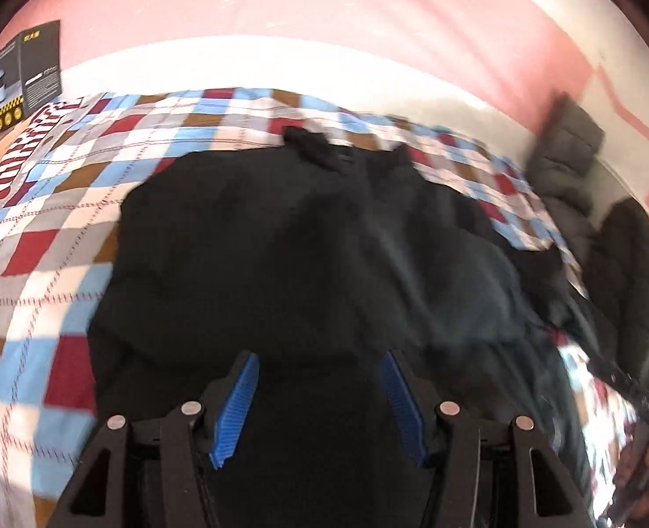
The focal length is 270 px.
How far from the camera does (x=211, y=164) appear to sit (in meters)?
0.265

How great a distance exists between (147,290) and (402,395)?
170mm

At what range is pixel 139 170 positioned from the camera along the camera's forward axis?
0.299 meters

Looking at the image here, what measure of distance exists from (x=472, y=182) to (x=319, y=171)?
46.0 centimetres

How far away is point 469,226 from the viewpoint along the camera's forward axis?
0.345m

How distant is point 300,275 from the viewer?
0.649 ft

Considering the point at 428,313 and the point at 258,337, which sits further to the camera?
the point at 428,313

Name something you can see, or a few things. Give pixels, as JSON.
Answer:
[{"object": "checked bedspread", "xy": [46, 255]}, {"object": "pink wall", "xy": [323, 21]}]

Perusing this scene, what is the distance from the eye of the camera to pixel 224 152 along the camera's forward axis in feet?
0.952

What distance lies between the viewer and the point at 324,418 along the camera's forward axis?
14.6 centimetres

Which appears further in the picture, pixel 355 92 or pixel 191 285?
pixel 355 92

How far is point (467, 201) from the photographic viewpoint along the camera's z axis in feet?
1.235

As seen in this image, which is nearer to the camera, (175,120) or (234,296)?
(234,296)

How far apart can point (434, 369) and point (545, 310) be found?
0.229 m

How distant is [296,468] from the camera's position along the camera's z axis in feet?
0.396

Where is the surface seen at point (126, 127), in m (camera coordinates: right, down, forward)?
(-0.346, -0.250, 0.337)

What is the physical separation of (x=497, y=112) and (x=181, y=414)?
0.956m

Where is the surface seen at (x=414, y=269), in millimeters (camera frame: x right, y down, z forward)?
(78, 4, 223)
